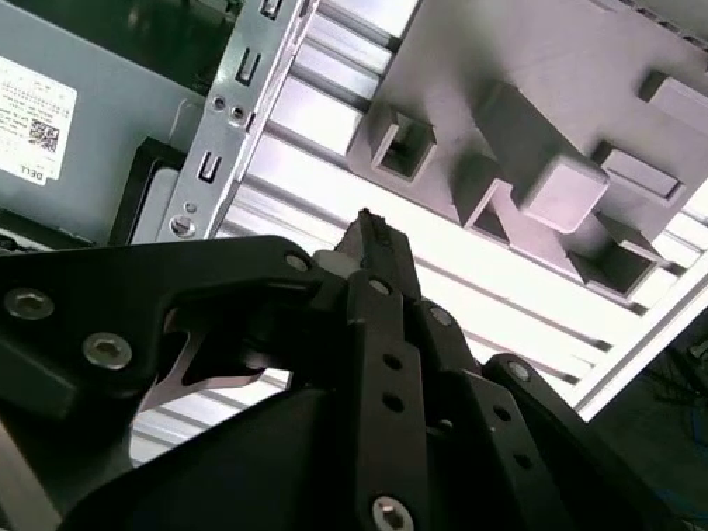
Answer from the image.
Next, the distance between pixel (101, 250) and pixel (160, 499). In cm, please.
Measured point to point, pixel (101, 250) and pixel (160, 499) are 4.5 centimetres apart.

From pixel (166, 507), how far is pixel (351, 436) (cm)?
Pixel (166, 507) and pixel (351, 436) sit about 2.5 centimetres from each other.

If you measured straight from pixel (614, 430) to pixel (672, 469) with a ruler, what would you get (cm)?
Straight-line distance, pixel (614, 430) to pixel (672, 469): 27.6 centimetres.

